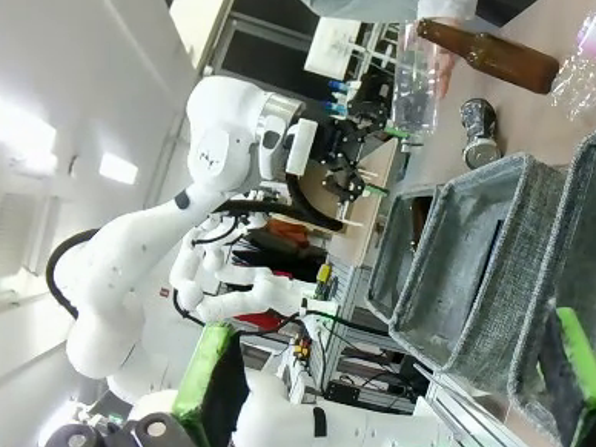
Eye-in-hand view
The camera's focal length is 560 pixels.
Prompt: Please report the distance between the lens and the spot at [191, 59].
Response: 5.11 meters

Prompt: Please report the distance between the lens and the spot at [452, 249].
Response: 0.74 meters

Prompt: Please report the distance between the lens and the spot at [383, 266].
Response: 1.05 meters

